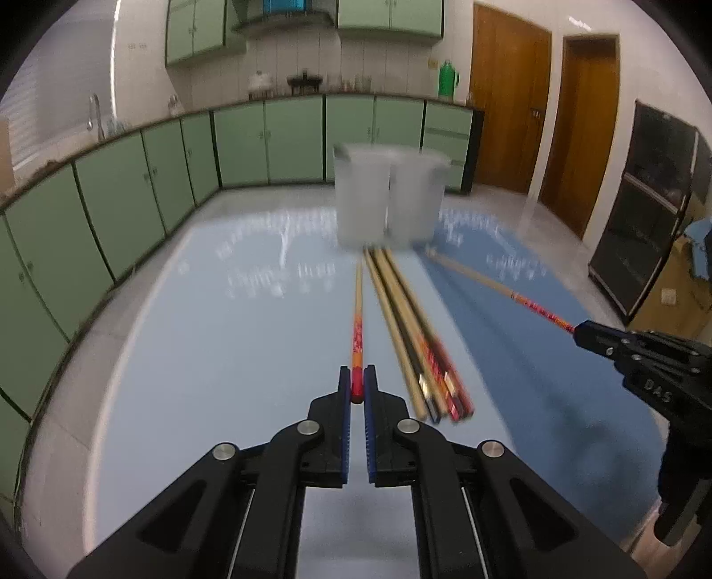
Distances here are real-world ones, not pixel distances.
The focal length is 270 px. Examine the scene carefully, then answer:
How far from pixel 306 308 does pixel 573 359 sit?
0.300 meters

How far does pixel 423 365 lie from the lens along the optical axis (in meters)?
0.225

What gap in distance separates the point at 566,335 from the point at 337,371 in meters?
0.270

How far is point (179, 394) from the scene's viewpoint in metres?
0.192

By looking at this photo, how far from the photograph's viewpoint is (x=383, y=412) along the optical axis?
0.084 m

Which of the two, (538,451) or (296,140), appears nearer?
(538,451)

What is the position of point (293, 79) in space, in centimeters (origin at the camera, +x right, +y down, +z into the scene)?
(-50.4, -178.2, 159.5)

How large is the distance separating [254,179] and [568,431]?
7.928ft

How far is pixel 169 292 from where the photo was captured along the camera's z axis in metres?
0.288

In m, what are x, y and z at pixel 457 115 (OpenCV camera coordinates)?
(0.750, -1.388, 1.575)

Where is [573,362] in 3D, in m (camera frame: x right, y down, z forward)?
(0.238, 0.065, 0.224)

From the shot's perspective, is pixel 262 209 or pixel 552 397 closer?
pixel 552 397

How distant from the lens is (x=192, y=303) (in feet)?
0.904

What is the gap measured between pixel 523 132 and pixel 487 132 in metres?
0.436

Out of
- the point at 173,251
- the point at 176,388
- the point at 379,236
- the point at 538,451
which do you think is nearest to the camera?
the point at 538,451

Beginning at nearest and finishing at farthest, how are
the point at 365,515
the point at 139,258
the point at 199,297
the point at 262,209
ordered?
the point at 365,515, the point at 199,297, the point at 139,258, the point at 262,209

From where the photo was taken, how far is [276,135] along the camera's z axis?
5.777ft

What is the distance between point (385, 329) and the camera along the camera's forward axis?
260 mm

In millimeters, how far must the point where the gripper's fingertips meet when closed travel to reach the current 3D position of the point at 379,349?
113

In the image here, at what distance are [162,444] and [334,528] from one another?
0.146 metres

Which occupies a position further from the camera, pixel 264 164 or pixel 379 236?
pixel 264 164

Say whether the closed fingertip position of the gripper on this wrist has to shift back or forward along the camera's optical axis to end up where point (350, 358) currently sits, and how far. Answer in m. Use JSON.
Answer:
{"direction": "forward", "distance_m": 0.102}

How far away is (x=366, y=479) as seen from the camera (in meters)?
0.156

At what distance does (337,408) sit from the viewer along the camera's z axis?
88 mm

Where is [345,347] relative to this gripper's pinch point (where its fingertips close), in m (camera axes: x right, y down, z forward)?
(-0.009, 0.005, 0.111)

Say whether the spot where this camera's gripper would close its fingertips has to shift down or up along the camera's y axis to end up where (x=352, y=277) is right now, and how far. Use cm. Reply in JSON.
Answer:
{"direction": "up", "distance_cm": 6.4}

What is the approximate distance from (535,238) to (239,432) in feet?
6.762
